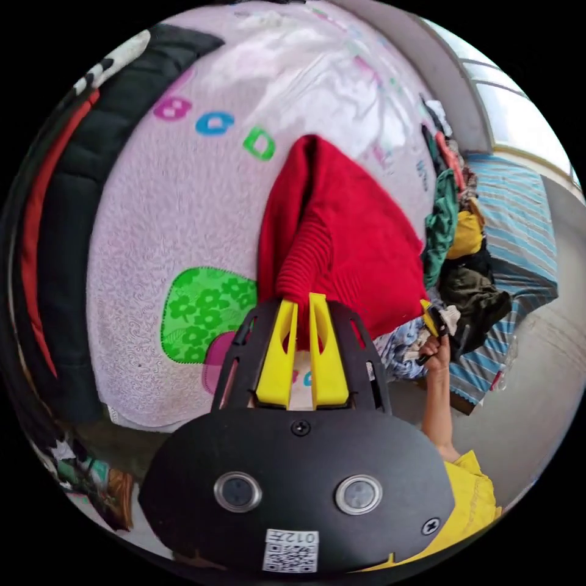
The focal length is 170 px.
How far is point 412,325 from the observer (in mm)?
738

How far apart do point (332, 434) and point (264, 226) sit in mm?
183

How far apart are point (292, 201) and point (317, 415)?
18.8cm

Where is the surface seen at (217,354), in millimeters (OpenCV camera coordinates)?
(-90, 64, 181)

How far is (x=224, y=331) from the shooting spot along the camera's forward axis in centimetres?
18.2

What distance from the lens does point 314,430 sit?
0.047m

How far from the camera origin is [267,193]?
16.6 cm

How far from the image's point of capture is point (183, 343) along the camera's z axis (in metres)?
0.151

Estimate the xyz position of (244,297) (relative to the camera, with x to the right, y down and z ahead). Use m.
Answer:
(-0.057, -0.002, 0.188)

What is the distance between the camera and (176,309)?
0.455 feet

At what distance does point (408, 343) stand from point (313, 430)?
2.963 ft

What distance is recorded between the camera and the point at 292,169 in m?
0.162

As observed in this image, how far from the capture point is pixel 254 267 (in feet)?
0.610

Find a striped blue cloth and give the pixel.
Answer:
(519,232)

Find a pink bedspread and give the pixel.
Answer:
(152, 232)
